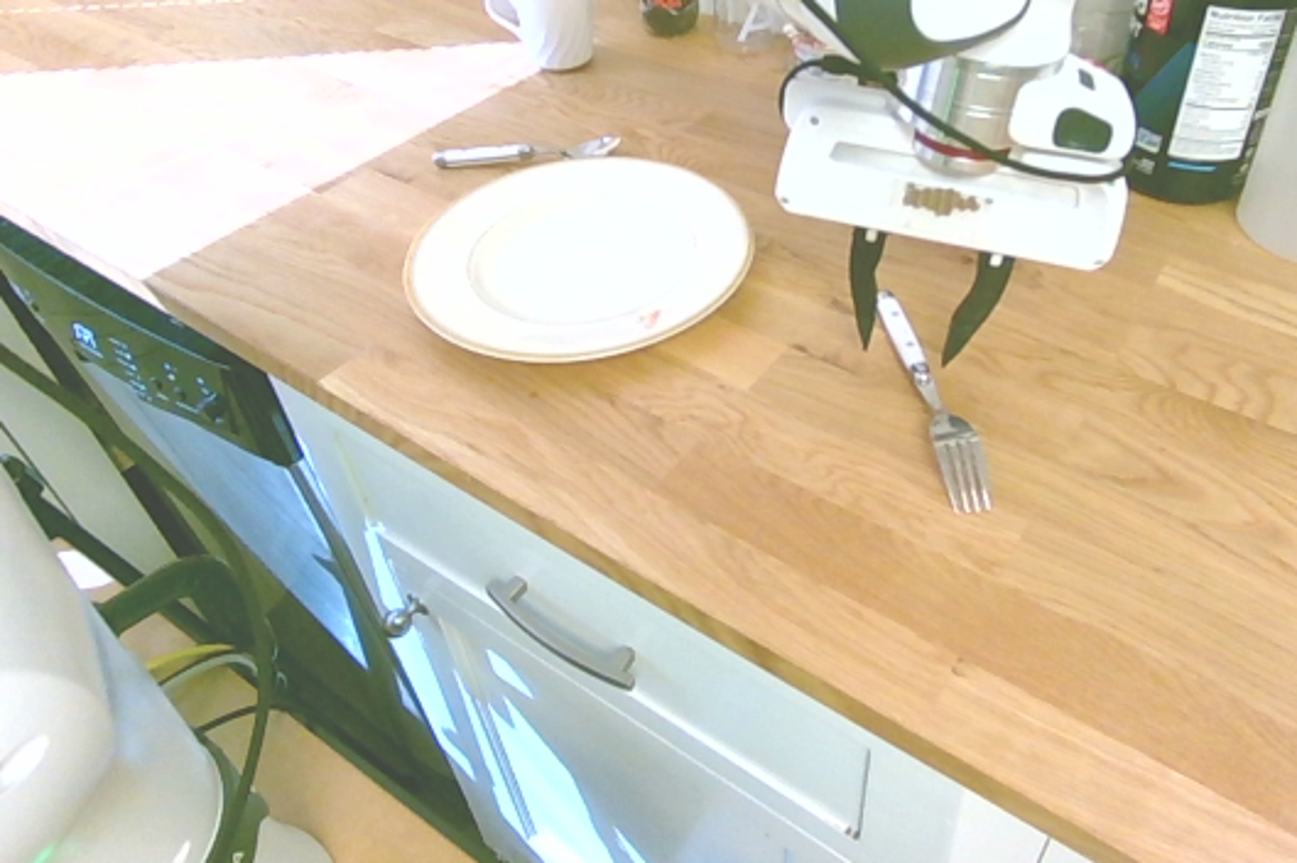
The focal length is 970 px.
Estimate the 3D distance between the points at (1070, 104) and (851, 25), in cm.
14.8
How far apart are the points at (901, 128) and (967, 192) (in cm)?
5.3
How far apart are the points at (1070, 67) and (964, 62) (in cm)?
7.9
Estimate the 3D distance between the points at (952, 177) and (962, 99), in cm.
6.6
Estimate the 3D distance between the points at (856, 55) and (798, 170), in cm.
14.6
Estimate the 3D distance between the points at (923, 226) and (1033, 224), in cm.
6.2
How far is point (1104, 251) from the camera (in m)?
0.54
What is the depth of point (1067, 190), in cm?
53.2
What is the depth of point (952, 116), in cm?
49.2
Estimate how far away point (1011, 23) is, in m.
0.43
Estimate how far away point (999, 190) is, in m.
0.54
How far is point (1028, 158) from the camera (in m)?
0.51
